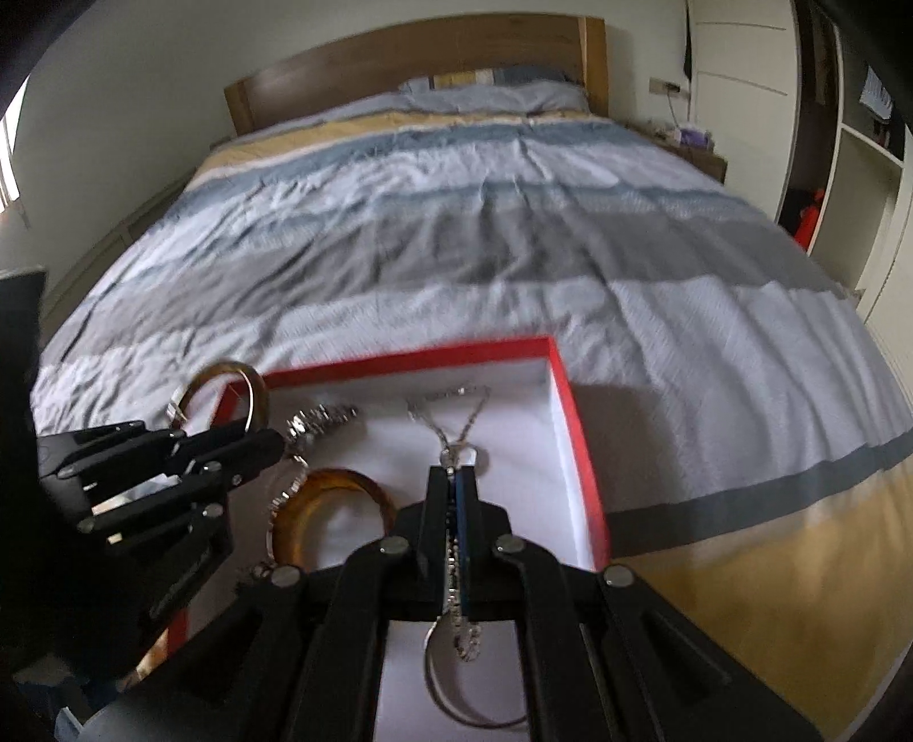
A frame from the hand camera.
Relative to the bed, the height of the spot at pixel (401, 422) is 0 inches.
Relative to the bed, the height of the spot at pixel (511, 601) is 3 inches.
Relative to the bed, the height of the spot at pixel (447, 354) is 1 inch.
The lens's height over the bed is 6 inches.
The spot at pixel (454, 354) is 1 inch above the bed.
